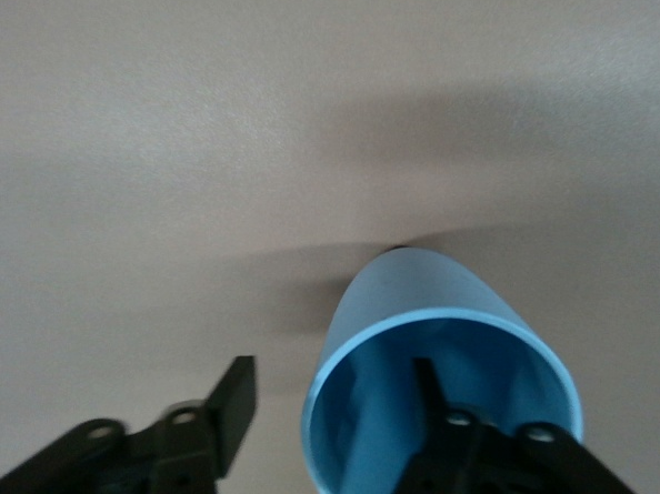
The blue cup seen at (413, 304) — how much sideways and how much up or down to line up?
2.5cm to the right / 4.6cm up.
